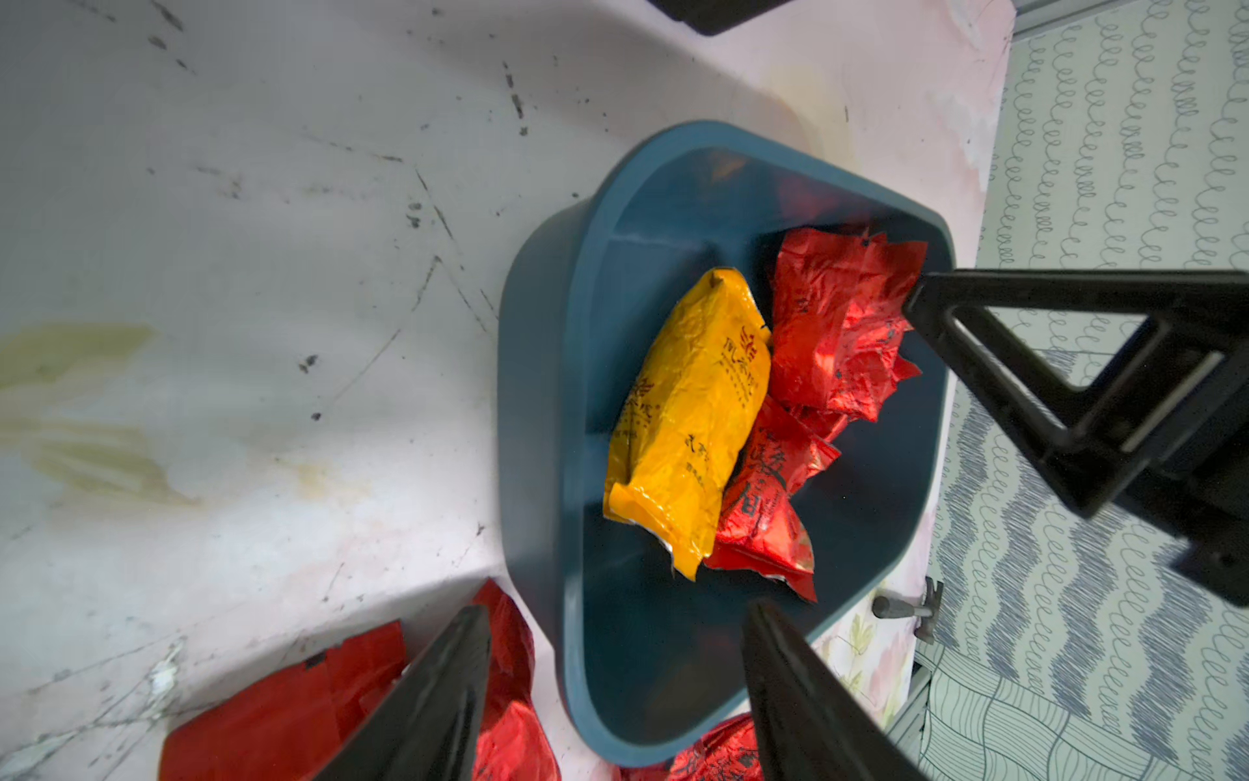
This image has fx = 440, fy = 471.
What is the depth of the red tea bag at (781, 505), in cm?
19.7
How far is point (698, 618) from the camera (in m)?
0.17
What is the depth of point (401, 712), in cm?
6.5
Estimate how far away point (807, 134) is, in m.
0.24
